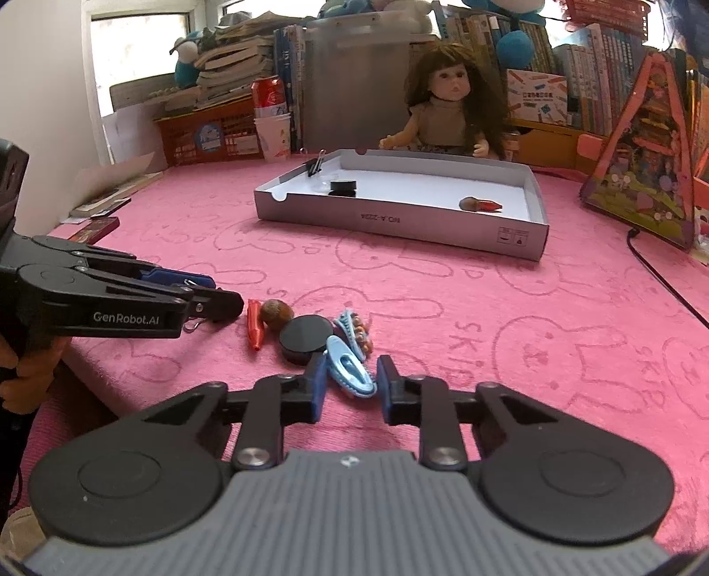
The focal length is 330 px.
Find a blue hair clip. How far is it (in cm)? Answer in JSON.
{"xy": [350, 370], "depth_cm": 16.3}
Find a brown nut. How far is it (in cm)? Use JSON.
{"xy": [276, 313], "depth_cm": 20.0}
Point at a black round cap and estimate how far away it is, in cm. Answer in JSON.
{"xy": [307, 339], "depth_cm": 18.9}
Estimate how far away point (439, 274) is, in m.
0.25
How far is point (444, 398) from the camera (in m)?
0.09
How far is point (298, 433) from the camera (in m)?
0.15
